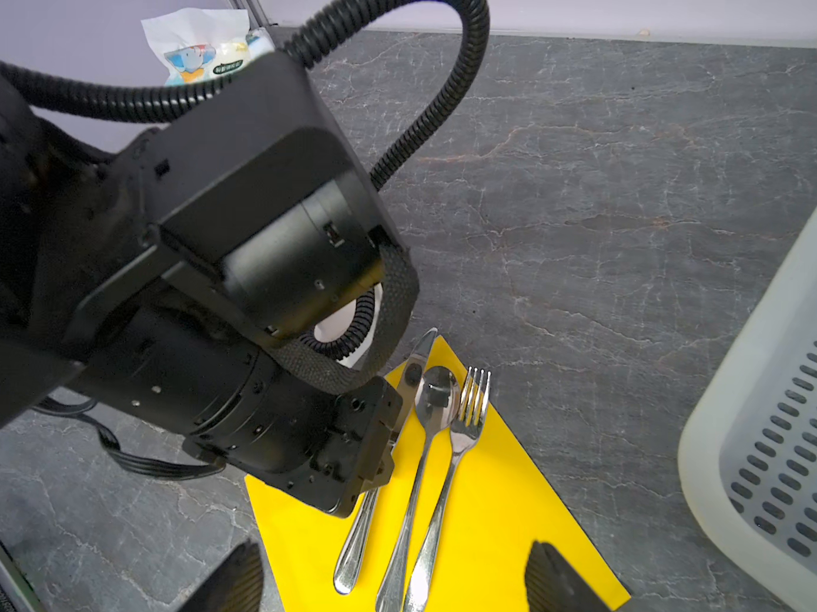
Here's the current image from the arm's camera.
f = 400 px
(1) Pushed sideways the long way to the frame's border, which border does the white perforated basket @ (815, 444) hit, right or left?
Solution: Left
(2) If the camera pans left, does the white perforated basket @ (815, 444) leave the frame earlier or later than whatever is at the centre right now?
Solution: Earlier
